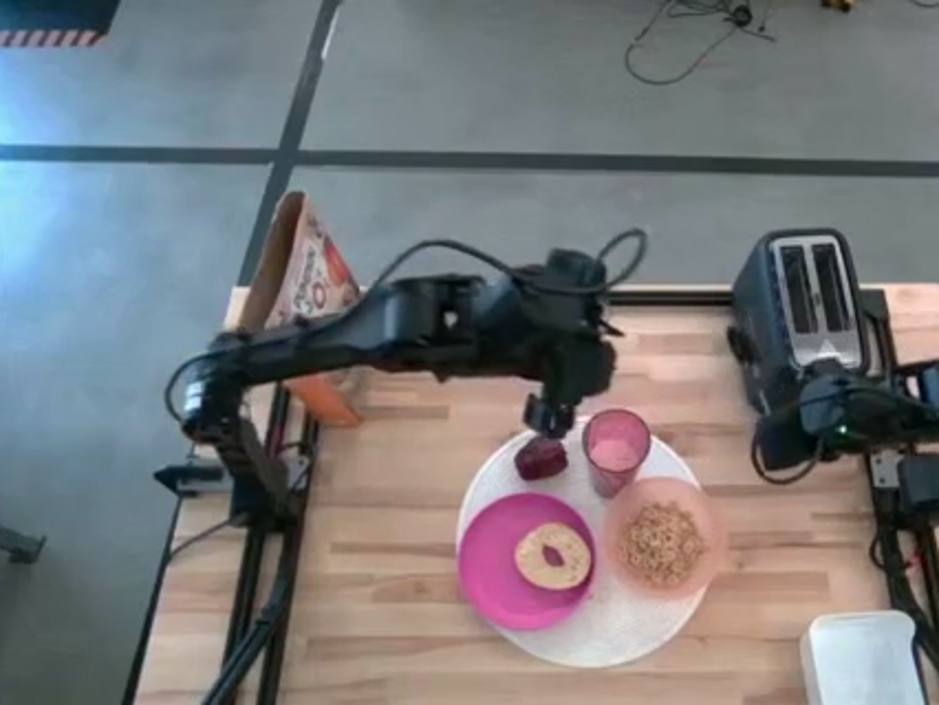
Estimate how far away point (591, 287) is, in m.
0.675
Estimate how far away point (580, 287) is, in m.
0.676
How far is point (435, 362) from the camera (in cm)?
59.3
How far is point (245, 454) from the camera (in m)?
0.788
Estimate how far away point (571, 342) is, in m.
0.652
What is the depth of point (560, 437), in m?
0.721
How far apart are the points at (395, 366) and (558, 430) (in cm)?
18.7
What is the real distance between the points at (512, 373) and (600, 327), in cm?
9.4
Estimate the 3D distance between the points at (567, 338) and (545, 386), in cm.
8.6
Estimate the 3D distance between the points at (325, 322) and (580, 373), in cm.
23.2
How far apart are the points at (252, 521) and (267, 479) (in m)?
0.085
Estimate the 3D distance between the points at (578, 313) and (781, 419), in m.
0.254
